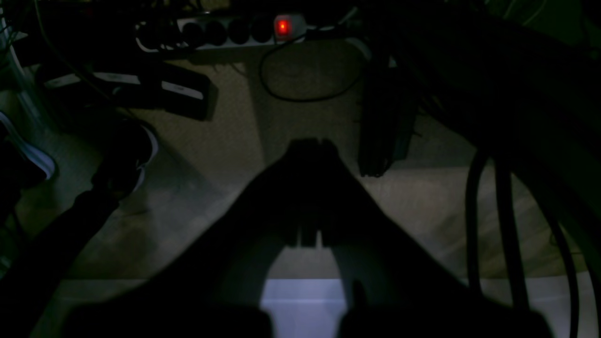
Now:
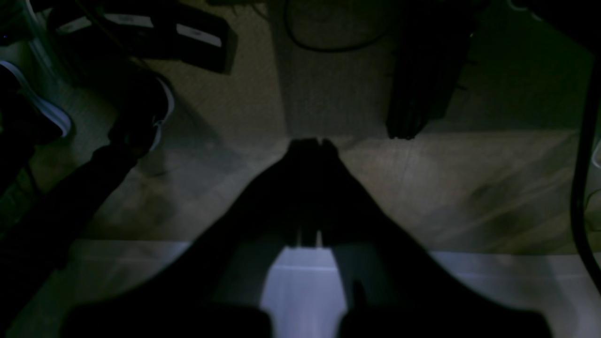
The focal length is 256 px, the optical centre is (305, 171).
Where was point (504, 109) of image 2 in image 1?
[461, 148]
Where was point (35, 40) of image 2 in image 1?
[23, 92]
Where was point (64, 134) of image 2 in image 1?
[47, 177]
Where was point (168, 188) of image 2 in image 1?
[150, 225]
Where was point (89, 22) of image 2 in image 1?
[78, 79]
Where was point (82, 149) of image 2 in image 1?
[64, 190]
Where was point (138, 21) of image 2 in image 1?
[126, 79]
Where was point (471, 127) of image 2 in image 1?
[434, 164]
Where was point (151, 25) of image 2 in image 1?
[138, 82]
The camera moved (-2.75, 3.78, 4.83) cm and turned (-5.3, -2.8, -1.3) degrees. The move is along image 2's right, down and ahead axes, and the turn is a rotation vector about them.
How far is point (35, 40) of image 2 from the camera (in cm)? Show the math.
Same point in image 1: (23, 92)
Lens distortion: too large to triangulate
Estimated depth ≈ 54.2 cm
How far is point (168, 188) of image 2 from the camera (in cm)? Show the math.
Same point in image 1: (150, 225)
Lens distortion: small
Without the rotation = (150, 225) rotated by (5.3, 2.8, 1.3) degrees = (168, 196)
Parallax in y = 196 - 188 = 8 px, too small to triangulate
Estimated depth ≈ 95.7 cm
